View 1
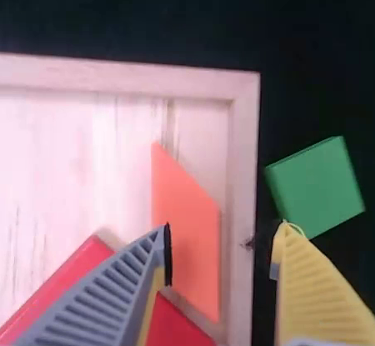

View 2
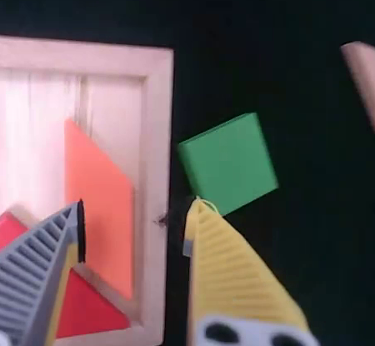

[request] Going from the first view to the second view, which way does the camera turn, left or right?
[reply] right
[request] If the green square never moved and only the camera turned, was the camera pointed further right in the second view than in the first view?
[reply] yes
